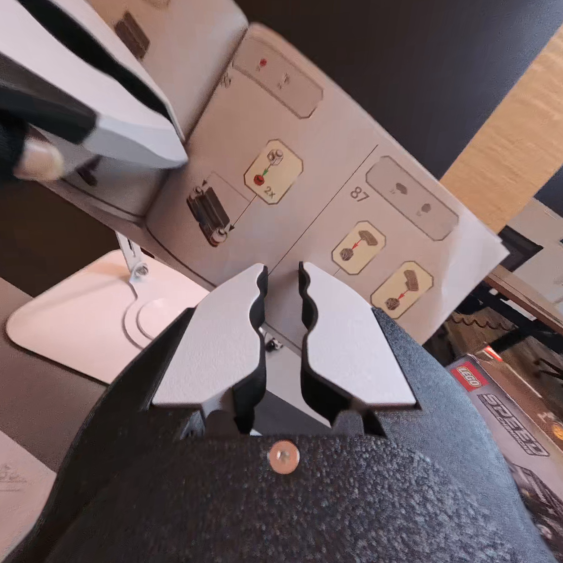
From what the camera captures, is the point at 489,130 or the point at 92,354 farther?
the point at 92,354

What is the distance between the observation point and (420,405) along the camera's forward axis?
0.062 m

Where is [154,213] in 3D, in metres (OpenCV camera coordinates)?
(-0.076, -0.041, 0.151)

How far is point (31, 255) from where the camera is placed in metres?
0.281

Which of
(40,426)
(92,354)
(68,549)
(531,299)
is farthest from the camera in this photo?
(531,299)

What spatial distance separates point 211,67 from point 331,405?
0.542 ft

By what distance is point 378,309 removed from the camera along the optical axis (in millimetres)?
94

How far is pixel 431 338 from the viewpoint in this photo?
2.159 meters

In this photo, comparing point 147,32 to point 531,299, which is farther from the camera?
point 531,299

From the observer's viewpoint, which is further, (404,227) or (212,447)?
(404,227)

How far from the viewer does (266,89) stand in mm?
128

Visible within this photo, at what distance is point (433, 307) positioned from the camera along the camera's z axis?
14.3cm

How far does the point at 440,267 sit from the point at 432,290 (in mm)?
14

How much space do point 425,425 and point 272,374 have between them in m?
0.280

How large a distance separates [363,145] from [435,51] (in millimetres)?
57

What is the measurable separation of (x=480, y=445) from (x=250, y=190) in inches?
5.32

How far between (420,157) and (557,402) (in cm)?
377.6

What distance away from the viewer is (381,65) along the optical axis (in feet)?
0.423

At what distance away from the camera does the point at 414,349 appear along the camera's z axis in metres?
0.077

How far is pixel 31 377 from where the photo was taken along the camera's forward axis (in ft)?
0.687

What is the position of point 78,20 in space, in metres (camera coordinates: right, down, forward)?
(-0.072, -0.093, 0.089)

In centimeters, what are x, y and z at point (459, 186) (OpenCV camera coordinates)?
(10.1, -5.4, 13.9)

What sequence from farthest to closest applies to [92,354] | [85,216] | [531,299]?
[531,299] → [85,216] → [92,354]
